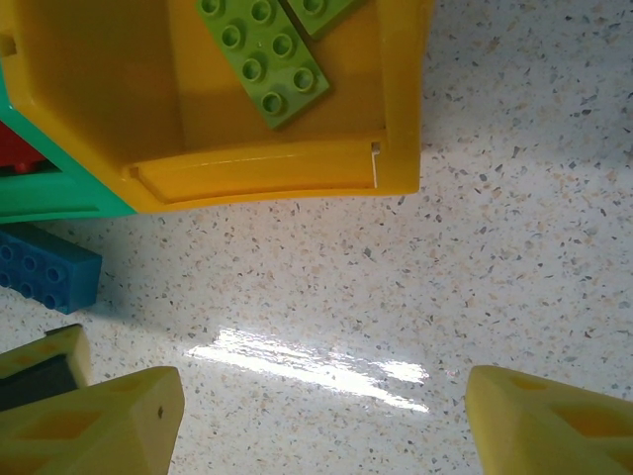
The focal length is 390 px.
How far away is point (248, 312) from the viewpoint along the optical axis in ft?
0.667

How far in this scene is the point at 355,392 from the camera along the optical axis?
19.6cm

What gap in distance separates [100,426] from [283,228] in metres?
0.132

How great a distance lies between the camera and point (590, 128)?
148 mm

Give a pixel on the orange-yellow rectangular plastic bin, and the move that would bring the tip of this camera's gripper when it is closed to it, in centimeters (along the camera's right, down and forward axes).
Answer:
(278, 171), offset (-1.6, -6.0, 4.7)

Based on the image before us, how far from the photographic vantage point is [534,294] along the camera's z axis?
16.5 cm

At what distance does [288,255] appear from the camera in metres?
0.191

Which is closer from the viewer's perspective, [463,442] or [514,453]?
[514,453]

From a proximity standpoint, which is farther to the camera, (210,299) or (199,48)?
(210,299)

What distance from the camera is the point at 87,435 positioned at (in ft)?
0.200

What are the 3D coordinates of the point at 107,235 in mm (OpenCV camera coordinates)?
(-119, -4, 217)

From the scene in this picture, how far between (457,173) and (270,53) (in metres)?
0.093

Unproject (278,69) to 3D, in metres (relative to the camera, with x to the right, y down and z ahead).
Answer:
(-0.017, -0.072, 0.162)

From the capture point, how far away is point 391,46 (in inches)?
3.57

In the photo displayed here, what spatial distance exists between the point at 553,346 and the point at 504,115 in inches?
3.99

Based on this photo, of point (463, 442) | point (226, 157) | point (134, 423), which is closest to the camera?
point (134, 423)

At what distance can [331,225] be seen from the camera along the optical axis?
0.598ft

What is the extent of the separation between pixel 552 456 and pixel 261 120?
0.160 meters
